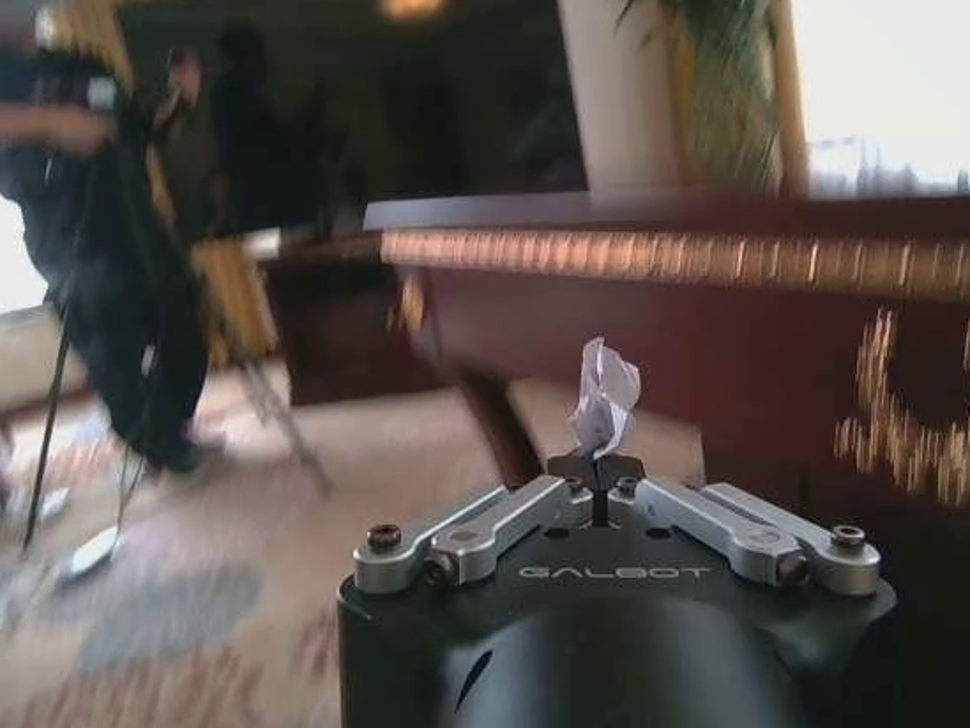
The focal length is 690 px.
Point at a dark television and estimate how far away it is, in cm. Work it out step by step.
Pixel: (407, 75)
Opposite edges: (206, 113), (565, 52)
Apparent size = sqrt((565 - 206)**2 + (113 - 52)**2) = 364 px
Actual size ~ 131.8 cm
Distance from the camera = focal length * actual size / apparent size = 690 * 131.8 / 364 = 249.8 cm
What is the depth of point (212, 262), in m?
3.365
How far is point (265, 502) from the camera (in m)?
1.929
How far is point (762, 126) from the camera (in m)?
2.145
